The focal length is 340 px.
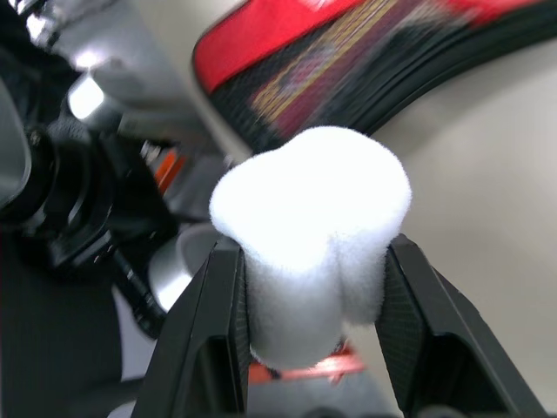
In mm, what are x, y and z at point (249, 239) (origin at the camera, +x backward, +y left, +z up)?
(-77, 5, -7)

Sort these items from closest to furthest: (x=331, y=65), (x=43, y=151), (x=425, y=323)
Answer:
(x=425, y=323) → (x=331, y=65) → (x=43, y=151)

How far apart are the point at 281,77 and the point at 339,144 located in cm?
12.3

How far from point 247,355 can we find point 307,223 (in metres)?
0.032

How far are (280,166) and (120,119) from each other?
338 millimetres

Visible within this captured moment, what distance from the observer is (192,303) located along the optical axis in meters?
0.067

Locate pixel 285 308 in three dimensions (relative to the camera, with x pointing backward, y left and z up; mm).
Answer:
(-77, -3, -22)

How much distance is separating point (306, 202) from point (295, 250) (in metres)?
0.011

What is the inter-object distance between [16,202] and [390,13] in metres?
0.254

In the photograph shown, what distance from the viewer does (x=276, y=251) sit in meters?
0.075

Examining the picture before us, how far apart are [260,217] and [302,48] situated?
0.146m

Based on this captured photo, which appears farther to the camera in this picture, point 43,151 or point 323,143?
point 43,151

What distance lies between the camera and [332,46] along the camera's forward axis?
0.181 meters

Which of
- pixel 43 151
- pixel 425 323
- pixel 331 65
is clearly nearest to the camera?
pixel 425 323

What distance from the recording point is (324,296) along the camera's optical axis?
0.254ft

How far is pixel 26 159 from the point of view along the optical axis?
0.231 m

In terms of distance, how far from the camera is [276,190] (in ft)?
0.258

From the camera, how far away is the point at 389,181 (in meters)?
0.080

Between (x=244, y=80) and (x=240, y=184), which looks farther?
(x=244, y=80)

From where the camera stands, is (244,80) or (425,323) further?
(244,80)

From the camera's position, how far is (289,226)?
76 mm

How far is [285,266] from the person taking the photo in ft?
0.247

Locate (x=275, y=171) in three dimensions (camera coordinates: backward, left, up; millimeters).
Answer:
(-82, -1, 9)
